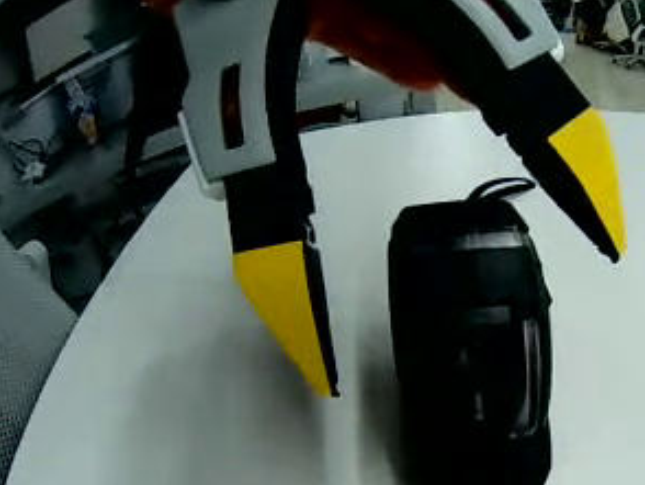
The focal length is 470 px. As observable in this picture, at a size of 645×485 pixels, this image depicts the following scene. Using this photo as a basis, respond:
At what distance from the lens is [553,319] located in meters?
0.200

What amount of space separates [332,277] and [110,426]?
0.150 m

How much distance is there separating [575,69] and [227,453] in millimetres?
4906

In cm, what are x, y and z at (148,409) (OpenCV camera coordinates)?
(-9.3, 7.6, 21.7)

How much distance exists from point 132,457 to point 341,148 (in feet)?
1.131

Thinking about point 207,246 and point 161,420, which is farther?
point 207,246

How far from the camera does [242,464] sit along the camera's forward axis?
0.175 m

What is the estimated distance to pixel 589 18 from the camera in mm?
4721

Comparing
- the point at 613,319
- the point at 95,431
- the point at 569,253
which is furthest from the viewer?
the point at 569,253

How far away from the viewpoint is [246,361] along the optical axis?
8.96 inches

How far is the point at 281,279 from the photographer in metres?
0.131

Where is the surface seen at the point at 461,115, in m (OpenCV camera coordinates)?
(0.145, -0.147, 0.496)

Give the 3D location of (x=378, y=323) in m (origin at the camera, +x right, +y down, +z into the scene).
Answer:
(0.028, 0.040, 0.227)

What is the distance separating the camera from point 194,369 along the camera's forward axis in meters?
0.233

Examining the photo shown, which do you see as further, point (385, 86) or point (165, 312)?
point (385, 86)

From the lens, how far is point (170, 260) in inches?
13.60

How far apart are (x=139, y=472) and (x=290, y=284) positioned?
12.9cm

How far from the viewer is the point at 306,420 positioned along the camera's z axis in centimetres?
18.7

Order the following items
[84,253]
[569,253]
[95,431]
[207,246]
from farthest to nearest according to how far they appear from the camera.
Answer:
[84,253] > [207,246] > [569,253] > [95,431]

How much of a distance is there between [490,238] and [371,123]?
412 millimetres

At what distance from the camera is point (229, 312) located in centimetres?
26.7

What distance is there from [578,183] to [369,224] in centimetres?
20.1

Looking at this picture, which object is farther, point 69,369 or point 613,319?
point 69,369
